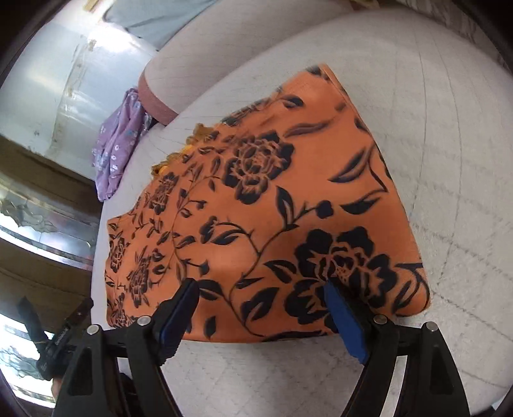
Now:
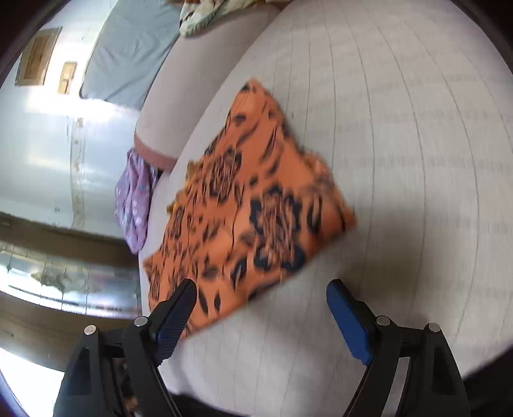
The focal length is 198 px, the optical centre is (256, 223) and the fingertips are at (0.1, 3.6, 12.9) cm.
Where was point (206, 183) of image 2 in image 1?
[220, 162]
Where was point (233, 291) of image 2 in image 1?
[242, 323]
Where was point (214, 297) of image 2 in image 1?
[207, 318]
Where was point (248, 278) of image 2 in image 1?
[270, 317]
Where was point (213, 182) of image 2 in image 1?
[231, 165]
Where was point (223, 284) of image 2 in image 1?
[228, 308]
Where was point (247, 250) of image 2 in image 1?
[280, 285]
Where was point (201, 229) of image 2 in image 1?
[200, 220]
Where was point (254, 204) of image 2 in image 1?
[312, 237]
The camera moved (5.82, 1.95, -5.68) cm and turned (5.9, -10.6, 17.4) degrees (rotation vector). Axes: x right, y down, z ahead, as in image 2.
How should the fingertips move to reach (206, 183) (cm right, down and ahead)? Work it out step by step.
In image 1: (220, 162)
Lens distortion: small
Without the rotation = (220, 162) rotated by (-5.9, 10.6, -17.4) degrees = (244, 192)
Parallax in x = 244 - 206 = 38 px
Pixels from centre = 244 - 256 = -12 px
Depth = (focal length * move right - pixels from centre * move ahead) / parallax = (198 * 5.82 - (-12) * (-5.68)) / 38 = (1152.36 - 68.16) / 38 = 1084.2 / 38 = 28.5 cm
Right of the camera: about -7.4 cm
Down from the camera: about -6.0 cm
Offset = (right, down, depth) - fingertips = (-7.4, -6.0, 28.5) - (0.1, 3.6, 12.9) = (-7.5, -9.6, 15.6) cm
Is that point where the fingertips would close? no
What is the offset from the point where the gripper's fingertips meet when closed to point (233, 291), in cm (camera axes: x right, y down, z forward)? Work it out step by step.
In image 1: (242, 323)
Lens distortion: small
Without the rotation = (242, 323) rotated by (-5.9, 10.6, -17.4) degrees = (315, 346)
Parallax in x = 315 - 233 = 82 px
Pixels from centre = 315 - 256 = 59 px
Depth = (focal length * move right - pixels from centre * move ahead) / parallax = (198 * 5.82 - 59 * (-5.68)) / 82 = (1152.36 - (-335.12)) / 82 = 1487.48 / 82 = 18.1 cm
Right of the camera: about -2.2 cm
Down from the camera: about 6.4 cm
Offset = (right, down, depth) - fingertips = (-2.2, 6.4, 18.1) - (0.1, 3.6, 12.9) = (-2.3, 2.8, 5.2) cm
Is that point where the fingertips would close? no
